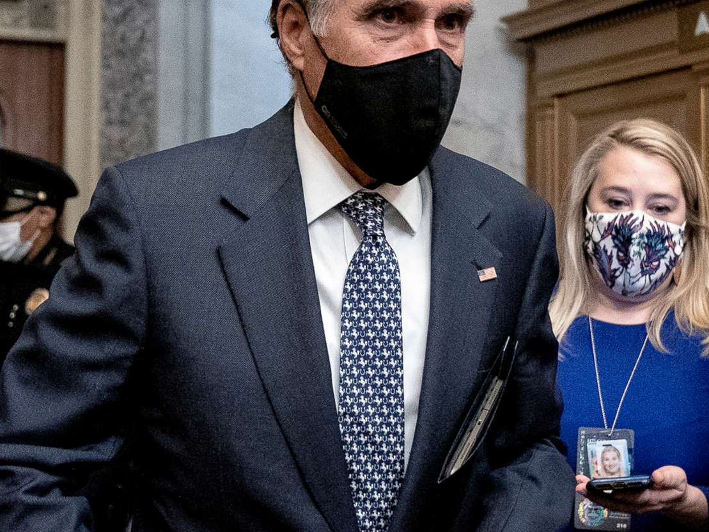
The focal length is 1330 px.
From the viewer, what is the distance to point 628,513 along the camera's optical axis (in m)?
2.20

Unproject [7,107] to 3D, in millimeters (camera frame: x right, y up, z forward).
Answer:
(-2107, 960, 8354)

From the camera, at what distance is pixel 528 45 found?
4934 millimetres

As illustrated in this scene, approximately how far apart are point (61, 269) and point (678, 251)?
1.25m

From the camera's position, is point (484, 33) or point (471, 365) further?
point (484, 33)

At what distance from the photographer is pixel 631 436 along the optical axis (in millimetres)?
2171

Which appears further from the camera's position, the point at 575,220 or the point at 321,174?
the point at 575,220

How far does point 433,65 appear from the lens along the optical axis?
153cm

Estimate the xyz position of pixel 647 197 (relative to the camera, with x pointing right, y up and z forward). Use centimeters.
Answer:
(52, 12, 234)

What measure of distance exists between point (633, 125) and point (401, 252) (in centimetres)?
96

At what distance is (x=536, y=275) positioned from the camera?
1.66 meters

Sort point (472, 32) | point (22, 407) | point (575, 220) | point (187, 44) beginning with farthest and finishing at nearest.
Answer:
point (187, 44) > point (472, 32) > point (575, 220) > point (22, 407)

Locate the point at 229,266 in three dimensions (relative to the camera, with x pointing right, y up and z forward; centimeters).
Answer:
(-14, 0, 148)

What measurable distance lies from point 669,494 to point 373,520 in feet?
2.35

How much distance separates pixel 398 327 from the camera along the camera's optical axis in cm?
153

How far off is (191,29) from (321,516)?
675 cm

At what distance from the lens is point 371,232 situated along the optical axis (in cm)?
158

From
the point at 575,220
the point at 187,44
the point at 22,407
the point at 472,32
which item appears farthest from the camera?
the point at 187,44

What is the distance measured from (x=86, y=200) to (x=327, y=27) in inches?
278

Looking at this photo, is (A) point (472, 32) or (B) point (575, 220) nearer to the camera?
(B) point (575, 220)

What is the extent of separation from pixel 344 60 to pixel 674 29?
2888 millimetres

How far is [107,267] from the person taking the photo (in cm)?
145

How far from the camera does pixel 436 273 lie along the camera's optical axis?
1550mm
